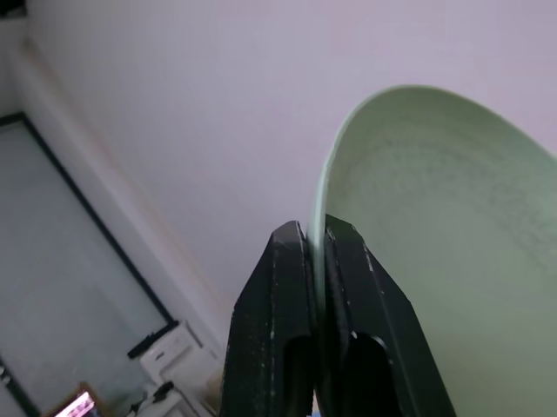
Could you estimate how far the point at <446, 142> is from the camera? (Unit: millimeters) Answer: 162 mm
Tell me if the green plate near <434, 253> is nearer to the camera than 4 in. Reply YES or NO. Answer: NO
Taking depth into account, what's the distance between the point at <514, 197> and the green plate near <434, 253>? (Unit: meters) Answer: 0.066 m
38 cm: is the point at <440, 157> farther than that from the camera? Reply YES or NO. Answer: NO
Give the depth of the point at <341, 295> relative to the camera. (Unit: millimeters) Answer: 66 mm
